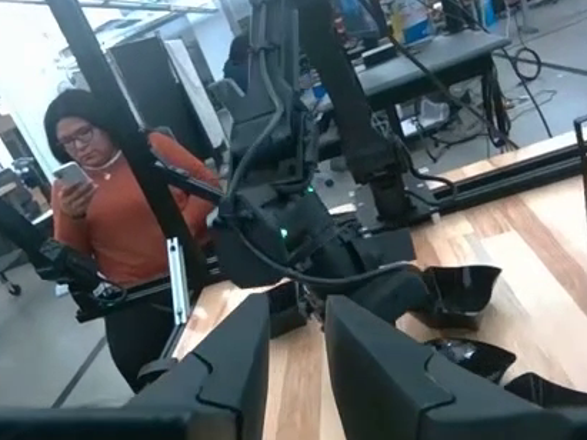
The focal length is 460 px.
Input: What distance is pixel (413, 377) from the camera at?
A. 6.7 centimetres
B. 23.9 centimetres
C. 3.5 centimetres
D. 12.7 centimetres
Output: A. 6.7 centimetres
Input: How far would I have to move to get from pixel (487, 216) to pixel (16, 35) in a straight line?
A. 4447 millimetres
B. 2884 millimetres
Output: A. 4447 millimetres
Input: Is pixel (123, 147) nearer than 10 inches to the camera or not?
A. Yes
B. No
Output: B. No
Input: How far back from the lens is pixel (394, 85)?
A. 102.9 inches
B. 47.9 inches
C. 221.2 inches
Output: B. 47.9 inches
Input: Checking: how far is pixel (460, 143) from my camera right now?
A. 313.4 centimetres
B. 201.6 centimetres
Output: A. 313.4 centimetres
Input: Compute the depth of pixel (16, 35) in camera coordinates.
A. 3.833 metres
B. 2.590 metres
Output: A. 3.833 metres
